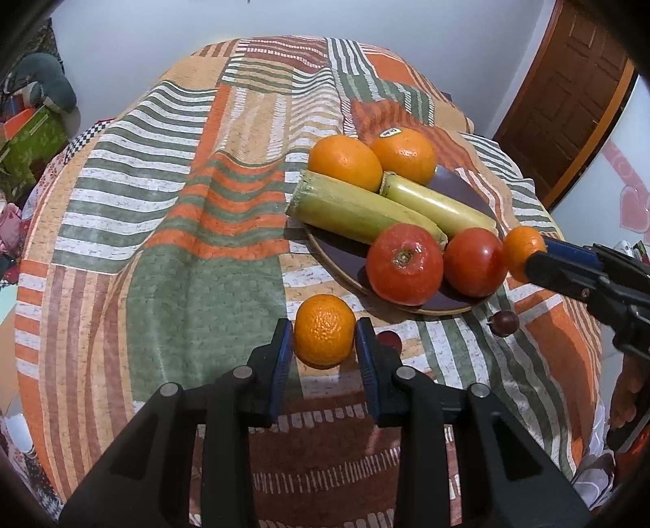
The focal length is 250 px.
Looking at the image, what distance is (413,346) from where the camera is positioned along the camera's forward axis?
0.485ft

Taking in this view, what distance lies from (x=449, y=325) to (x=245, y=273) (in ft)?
0.474

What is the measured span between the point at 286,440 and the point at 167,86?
0.417 metres

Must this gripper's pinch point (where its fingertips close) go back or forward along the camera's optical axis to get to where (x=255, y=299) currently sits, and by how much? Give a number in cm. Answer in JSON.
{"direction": "forward", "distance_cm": 2.1}

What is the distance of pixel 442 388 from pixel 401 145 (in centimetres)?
19.7

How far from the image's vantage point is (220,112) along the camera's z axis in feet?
0.884

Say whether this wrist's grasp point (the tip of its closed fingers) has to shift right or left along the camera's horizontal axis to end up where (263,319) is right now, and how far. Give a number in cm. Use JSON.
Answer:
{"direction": "left", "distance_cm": 3.7}

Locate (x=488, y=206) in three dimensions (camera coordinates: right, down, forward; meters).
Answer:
(0.171, -0.059, 0.220)

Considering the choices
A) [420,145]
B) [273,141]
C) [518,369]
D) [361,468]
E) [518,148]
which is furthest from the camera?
[518,148]

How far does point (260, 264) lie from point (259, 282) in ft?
0.051

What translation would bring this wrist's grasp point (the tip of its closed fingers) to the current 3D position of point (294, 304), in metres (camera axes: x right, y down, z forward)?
(-0.020, -0.008, 0.025)

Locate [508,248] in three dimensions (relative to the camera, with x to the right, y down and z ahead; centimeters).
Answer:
(10.4, -0.8, 11.5)

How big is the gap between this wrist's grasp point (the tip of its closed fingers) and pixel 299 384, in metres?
0.036

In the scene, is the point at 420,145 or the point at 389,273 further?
the point at 420,145

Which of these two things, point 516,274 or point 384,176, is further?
point 384,176

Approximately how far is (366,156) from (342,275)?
99 mm

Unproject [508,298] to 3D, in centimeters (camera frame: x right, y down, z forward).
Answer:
(16.3, 3.2, 17.8)

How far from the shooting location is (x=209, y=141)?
0.243 m

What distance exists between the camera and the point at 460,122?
1.466 ft

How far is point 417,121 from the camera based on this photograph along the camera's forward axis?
1.248 ft

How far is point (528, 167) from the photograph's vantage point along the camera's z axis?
1409mm

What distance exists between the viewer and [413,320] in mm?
157

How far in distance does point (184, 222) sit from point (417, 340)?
178mm

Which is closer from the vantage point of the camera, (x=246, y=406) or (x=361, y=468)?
(x=246, y=406)

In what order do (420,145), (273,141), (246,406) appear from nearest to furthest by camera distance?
1. (246,406)
2. (420,145)
3. (273,141)

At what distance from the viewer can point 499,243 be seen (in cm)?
14.5

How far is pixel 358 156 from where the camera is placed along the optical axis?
0.591 ft
